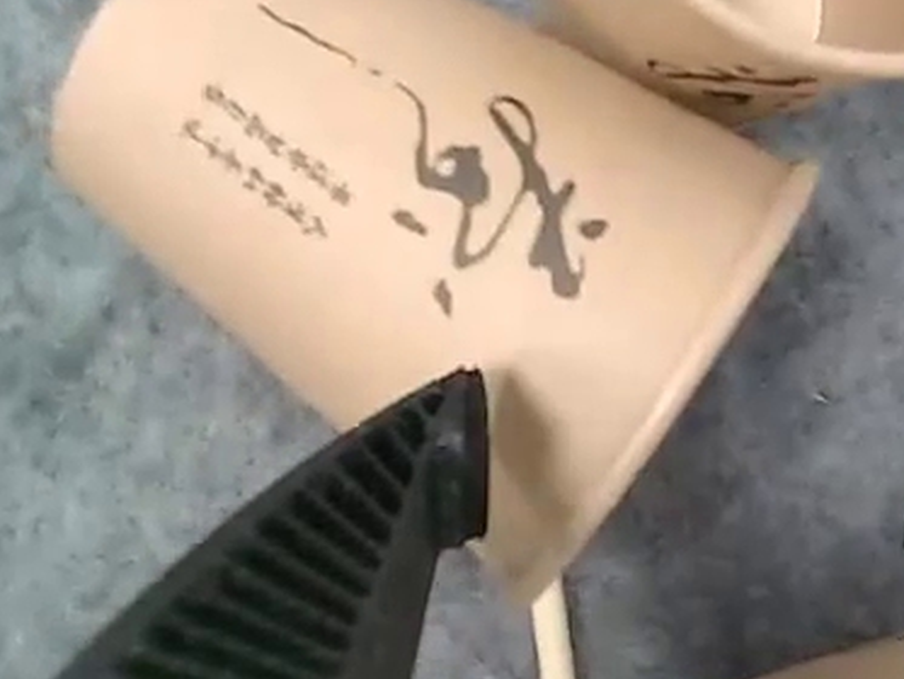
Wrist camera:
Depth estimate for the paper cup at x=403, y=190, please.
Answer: Roughly 6 inches
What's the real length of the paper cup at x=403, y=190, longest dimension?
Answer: Roughly 4 inches
